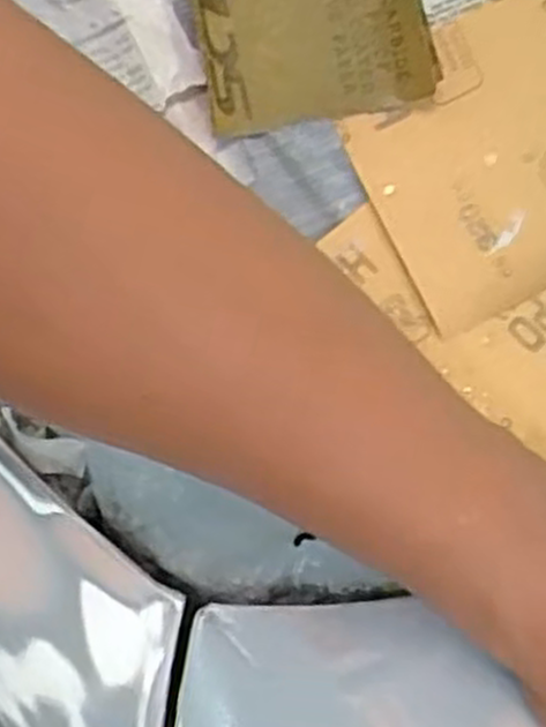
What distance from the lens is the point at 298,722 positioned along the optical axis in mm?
311

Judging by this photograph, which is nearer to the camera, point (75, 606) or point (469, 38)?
point (75, 606)

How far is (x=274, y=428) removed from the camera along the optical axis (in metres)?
0.23

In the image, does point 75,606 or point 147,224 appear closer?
point 147,224

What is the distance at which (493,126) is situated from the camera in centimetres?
36.2

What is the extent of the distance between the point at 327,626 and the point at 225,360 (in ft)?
0.45

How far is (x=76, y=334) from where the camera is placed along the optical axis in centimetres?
20.5

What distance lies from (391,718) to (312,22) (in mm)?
259

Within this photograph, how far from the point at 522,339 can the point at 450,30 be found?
12.8 centimetres

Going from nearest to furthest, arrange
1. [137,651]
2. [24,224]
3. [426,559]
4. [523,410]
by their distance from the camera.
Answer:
1. [24,224]
2. [426,559]
3. [137,651]
4. [523,410]

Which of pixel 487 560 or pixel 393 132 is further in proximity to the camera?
pixel 393 132

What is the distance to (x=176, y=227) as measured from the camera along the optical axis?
0.673ft

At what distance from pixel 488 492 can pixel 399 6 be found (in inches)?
7.83

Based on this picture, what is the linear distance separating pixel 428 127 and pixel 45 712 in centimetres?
25.7

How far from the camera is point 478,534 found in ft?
0.86

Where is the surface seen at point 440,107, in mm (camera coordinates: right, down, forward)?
(67, -102, 362)

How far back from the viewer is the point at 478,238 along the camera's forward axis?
360mm

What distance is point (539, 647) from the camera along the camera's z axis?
10.80 inches

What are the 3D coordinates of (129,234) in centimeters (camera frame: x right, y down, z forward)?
(-3.0, -2.7, 19.8)

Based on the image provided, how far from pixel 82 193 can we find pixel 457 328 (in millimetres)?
202

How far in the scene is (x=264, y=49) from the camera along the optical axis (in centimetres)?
35.9

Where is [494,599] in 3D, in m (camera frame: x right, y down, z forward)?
(0.065, 0.070, 0.269)

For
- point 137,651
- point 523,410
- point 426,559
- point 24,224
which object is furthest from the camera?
point 523,410
